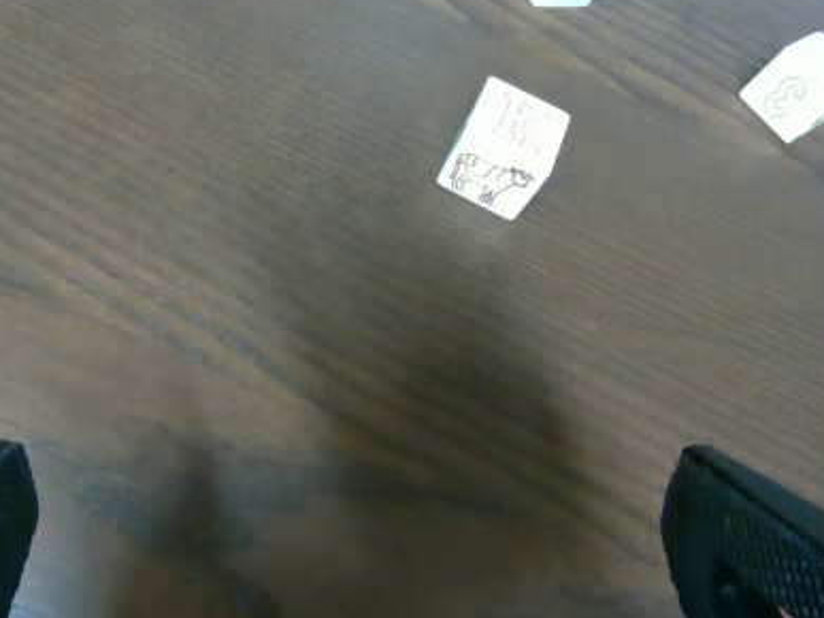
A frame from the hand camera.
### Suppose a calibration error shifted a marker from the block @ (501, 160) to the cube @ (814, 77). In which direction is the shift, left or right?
right

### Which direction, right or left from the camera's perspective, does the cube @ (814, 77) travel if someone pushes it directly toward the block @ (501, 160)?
left

